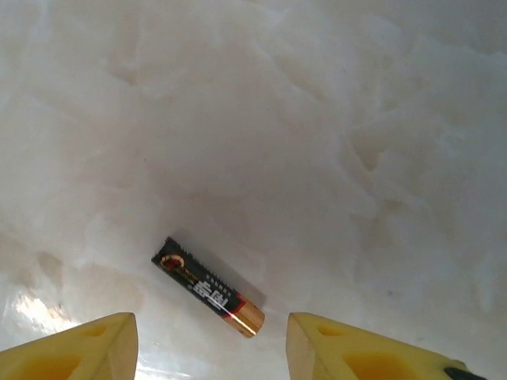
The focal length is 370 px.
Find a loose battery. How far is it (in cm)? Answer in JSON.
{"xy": [210, 287], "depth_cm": 12.0}
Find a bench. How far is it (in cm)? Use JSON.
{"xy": [285, 107], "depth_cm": 12.4}
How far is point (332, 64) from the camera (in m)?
0.12
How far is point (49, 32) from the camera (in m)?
0.12
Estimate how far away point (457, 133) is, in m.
0.13
